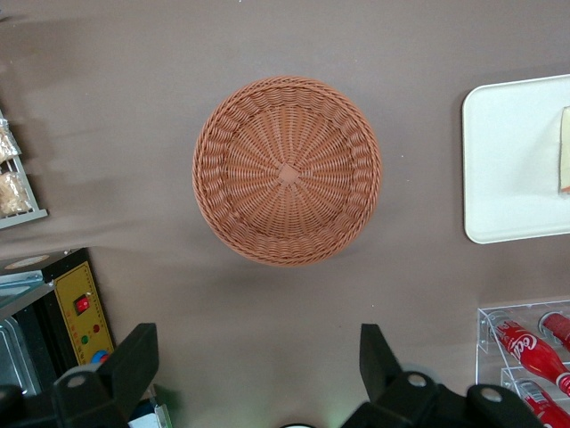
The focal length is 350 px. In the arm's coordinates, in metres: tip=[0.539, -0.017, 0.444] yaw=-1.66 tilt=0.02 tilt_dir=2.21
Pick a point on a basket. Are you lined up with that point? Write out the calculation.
Basket: pixel (288, 165)
Where the gripper would land: (282, 204)
Gap right in the picture: about 0.009 m
Gap up in the picture: about 0.064 m
Picture right, in the arm's axes = (cos(yaw), sin(yaw)) = (cos(-1.66), sin(-1.66)) = (-0.089, -0.996)
Picture up, in the arm's axes = (-sin(yaw), cos(yaw)) = (0.996, -0.089)
Move = gap right * picture right + gap up * picture up = 0.009 * (-0.089, -0.996) + 0.064 * (0.996, -0.089) = (0.063, -0.015) m
New position = tip + move = (0.539, -0.017) + (0.063, -0.015) = (0.602, -0.032) m
Distance to move = sqrt(0.063^2 + (-0.015)^2) = 0.065 m
Lined up (within 0.02 m)? 0.065 >= 0.02, so no
